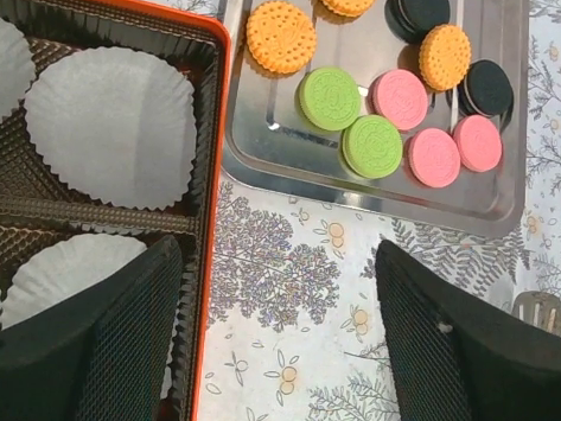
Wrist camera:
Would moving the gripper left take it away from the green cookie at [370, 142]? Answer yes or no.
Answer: Yes.
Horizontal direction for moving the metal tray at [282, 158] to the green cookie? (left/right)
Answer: right
